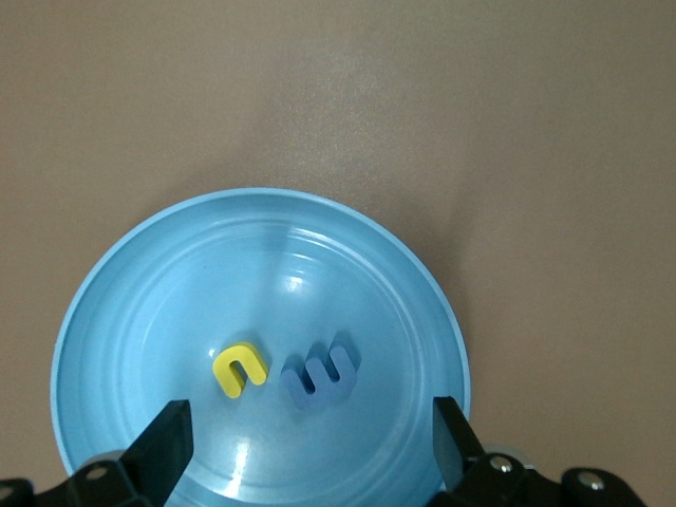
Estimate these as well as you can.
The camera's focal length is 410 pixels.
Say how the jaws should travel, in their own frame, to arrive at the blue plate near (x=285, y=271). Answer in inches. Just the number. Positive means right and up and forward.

-0.6, 1.8, 2.0

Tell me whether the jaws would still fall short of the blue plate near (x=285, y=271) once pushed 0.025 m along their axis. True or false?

true

